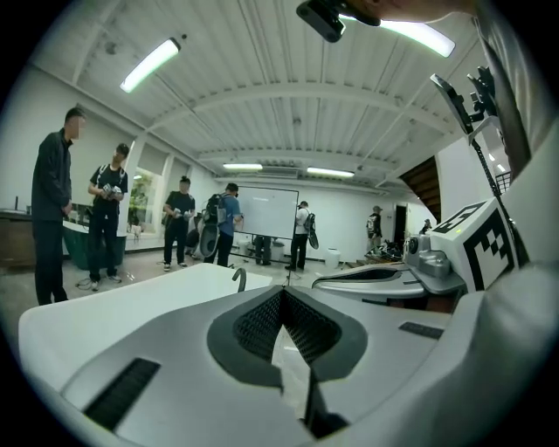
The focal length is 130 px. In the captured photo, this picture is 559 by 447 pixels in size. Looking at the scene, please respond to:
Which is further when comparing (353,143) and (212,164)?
(212,164)

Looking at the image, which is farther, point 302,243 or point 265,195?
point 302,243

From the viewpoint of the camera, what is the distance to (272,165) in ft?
12.205

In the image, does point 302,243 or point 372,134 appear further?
point 302,243

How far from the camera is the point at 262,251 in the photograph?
10.193 feet

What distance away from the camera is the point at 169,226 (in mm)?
1851

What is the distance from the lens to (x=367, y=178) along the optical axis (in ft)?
11.407

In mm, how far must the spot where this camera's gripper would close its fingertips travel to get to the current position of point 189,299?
830

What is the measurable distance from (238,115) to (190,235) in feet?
9.095

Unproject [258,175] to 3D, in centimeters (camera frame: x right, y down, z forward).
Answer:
(-71.3, -147.0, 400.0)

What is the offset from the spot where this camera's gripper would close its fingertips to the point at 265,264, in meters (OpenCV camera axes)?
(-0.393, 1.003, 3.043)

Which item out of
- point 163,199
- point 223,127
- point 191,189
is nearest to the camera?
point 223,127

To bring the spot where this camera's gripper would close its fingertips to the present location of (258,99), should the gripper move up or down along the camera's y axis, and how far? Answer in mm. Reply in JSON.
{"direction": "up", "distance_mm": 1861}

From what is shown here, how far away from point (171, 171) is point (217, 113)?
6.871 feet

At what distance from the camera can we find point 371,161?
8.380ft

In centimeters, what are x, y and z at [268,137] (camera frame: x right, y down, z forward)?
(-27.2, -176.9, 249.0)

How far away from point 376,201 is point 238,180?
4665 mm

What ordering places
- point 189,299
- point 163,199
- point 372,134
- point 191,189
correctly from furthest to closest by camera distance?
point 191,189, point 163,199, point 372,134, point 189,299

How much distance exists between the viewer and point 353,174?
2867 mm

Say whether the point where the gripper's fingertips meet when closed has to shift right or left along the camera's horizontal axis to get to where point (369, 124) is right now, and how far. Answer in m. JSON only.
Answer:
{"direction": "right", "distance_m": 1.416}

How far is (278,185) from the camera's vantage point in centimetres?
417.3

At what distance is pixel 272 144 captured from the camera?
2.726 m

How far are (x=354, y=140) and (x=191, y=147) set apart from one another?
3921mm

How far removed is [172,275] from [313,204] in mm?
3855

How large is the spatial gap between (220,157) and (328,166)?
9.494 feet

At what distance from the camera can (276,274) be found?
8.532ft

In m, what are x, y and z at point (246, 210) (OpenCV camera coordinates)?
(-0.639, -0.196, 2.367)
